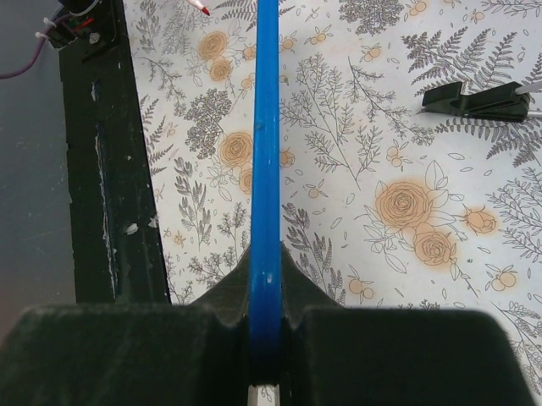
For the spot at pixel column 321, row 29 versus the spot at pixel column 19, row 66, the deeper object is the spot at pixel column 19, row 66.
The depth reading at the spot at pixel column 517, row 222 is 0.24 m.
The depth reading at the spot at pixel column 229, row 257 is 0.32 m.
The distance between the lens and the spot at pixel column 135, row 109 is 0.42 m.
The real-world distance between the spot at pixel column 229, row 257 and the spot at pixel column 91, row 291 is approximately 0.17 m.
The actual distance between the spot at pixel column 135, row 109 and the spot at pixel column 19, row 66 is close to 0.29 m.
